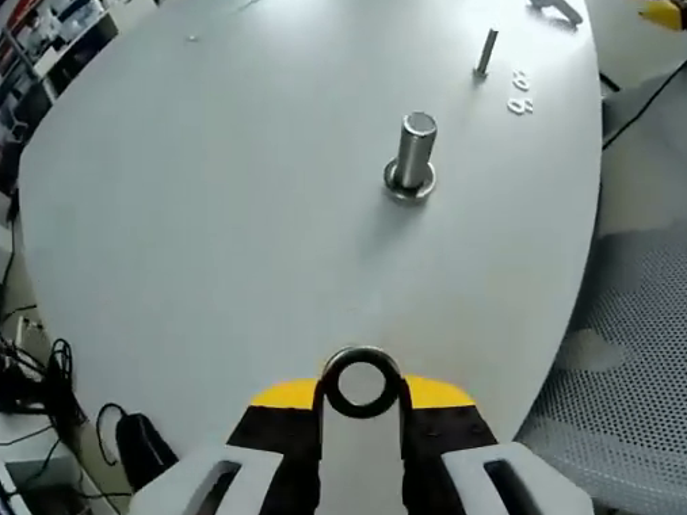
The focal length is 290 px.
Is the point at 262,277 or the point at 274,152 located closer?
the point at 262,277

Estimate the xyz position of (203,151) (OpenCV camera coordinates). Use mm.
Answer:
(-128, -96, 227)

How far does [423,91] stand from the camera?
0.734ft

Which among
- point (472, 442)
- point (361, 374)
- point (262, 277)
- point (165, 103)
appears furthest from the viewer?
point (165, 103)

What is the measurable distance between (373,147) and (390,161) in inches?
1.21

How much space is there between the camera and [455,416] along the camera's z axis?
0.071m

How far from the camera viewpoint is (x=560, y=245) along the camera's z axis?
17.2 centimetres

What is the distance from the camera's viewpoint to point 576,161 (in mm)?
191

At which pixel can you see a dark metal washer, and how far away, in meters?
[361, 382], 0.163 meters

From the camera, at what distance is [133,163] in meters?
0.238

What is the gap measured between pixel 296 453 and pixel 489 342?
14.6cm

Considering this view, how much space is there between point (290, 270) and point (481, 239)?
13.1 cm

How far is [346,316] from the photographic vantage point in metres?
0.176

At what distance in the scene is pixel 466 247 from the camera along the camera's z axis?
18.0 cm

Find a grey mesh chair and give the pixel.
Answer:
(642, 370)

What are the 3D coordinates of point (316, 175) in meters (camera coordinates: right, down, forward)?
(-0.020, -0.061, 0.206)

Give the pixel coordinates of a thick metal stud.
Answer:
(411,156)

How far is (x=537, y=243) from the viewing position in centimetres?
17.5

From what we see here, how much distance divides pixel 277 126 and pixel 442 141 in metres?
0.139

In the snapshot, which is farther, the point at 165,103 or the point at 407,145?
the point at 165,103
